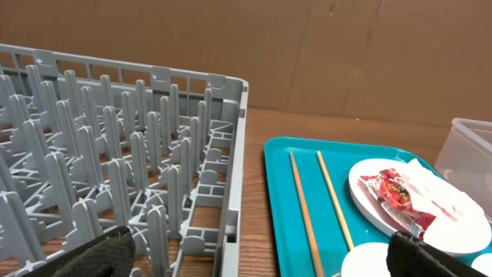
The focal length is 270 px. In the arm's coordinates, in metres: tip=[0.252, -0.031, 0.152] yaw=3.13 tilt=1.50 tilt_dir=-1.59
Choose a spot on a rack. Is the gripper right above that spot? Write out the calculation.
Rack: pixel (123, 163)
Going straight down, the gripper lands: below the picture
Gap right in the picture ≈ -0.113 m
Gap up in the picture ≈ 0.130 m
Picture right, in the arm's axes = (cos(yaw), sin(yaw)) = (cos(3.13), sin(3.13)) = (-1.000, 0.012)
Picture up, in the arm's axes = (-sin(yaw), cos(yaw)) = (-0.012, -1.000)
Move = gap right × picture right + gap up × picture up = -0.113 × (-1.000, 0.012) + 0.130 × (-0.012, -1.000) = (0.111, -0.131) m
New position = tip + move = (0.252, -0.031) + (0.111, -0.131) = (0.363, -0.162) m
Distance to move = √(0.111² + (-0.131)²) = 0.172 m
Lined up (within 0.02 m)? 0.172 ≥ 0.02, so no
